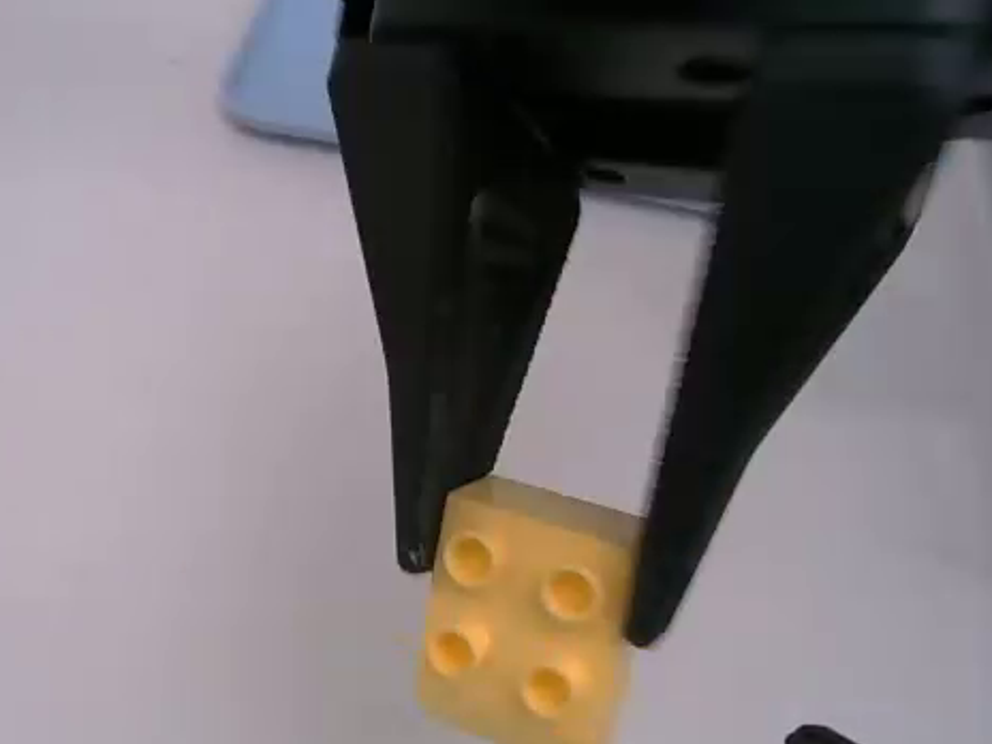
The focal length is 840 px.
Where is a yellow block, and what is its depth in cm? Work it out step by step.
Location: (531, 623)
Edges: (425, 606), (624, 646)
Span in pixels = √((624 − 425)² + (646 − 606)²) = 203 px
Physical span ≈ 3.0 cm
Distance = focal length × physical span ÷ span in pixels = 840 × 3.0 ÷ 203 = 12.4 cm
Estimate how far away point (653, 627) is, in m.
0.117
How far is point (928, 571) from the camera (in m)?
0.377
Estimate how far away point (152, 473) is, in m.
0.381
